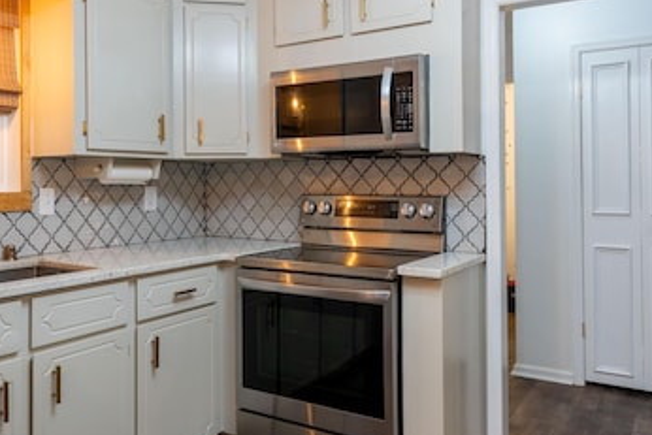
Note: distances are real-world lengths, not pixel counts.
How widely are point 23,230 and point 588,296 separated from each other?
3094 millimetres

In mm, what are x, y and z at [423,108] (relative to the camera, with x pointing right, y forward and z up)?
(388, 2527, 450)

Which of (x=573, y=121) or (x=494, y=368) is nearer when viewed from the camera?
(x=494, y=368)

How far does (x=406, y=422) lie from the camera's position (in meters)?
2.40

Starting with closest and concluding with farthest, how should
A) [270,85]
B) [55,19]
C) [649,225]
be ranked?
[55,19], [270,85], [649,225]

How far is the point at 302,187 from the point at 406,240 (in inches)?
25.5

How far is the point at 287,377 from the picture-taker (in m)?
2.61

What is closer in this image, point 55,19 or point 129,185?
point 55,19

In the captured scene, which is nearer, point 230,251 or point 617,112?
point 230,251

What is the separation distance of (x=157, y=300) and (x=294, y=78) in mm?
1173

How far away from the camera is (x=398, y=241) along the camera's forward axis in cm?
292

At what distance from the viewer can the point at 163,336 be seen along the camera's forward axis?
2.47m

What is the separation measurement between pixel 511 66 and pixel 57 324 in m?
3.14

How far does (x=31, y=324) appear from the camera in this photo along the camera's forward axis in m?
1.94

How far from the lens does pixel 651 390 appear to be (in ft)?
12.0

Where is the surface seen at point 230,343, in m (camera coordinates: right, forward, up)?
(-0.44, 2.77, -0.57)

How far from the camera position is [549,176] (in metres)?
3.81

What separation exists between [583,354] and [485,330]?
1301 millimetres

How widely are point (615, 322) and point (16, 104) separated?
3.39m

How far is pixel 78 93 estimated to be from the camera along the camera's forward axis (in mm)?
2437

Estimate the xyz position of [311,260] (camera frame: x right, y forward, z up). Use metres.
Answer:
(-0.07, 2.66, -0.18)

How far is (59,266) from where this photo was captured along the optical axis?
2.39 m

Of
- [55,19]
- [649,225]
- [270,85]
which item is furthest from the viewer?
[649,225]
